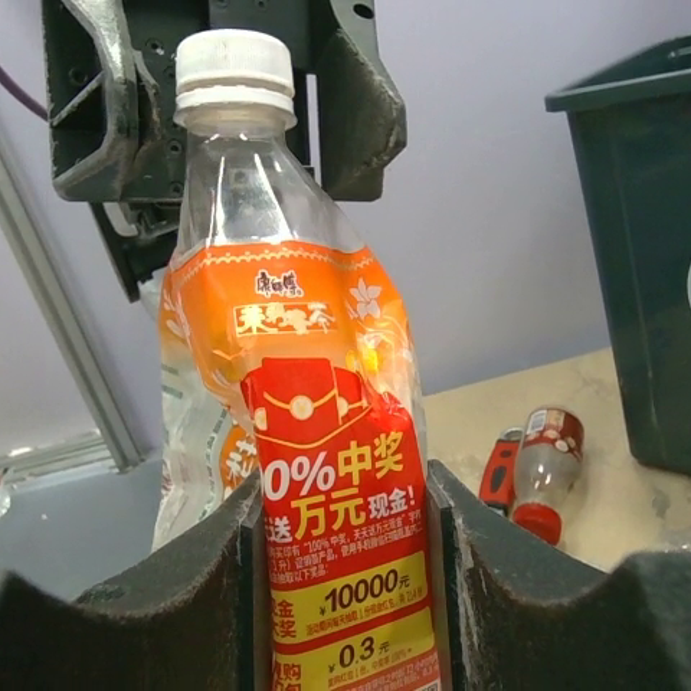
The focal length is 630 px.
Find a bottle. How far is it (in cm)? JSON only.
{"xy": [281, 301], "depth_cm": 12.2}
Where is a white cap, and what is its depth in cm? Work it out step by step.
Position in the image: (233, 61)
Edges: (176, 71), (291, 71)
Apparent size = 291 - 176 = 115 px
Real size ≈ 2.5 cm
Distance from the camera = focal length * real size / apparent size = 630 * 2.5 / 115 = 13.7 cm
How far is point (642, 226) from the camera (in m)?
0.34
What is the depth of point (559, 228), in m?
0.65
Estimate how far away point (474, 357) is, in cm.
72.6
